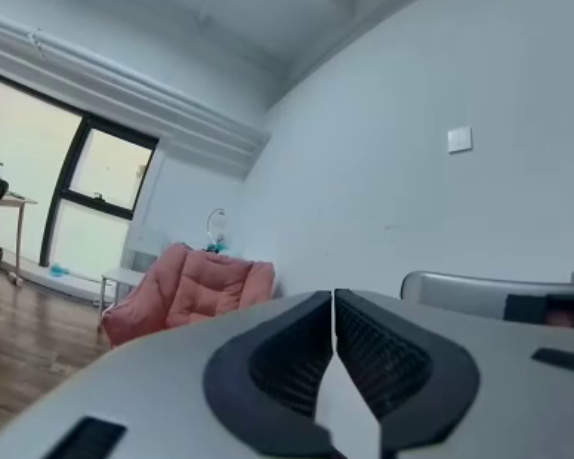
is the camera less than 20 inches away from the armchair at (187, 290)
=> no
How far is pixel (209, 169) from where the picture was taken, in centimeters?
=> Close to 239.2 centimeters.
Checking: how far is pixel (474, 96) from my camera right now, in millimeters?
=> 524 millimeters from the camera.
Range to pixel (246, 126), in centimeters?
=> That's 204.5 centimeters.
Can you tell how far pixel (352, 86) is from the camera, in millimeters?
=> 1163 millimeters from the camera.
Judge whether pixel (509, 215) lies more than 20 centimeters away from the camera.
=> yes
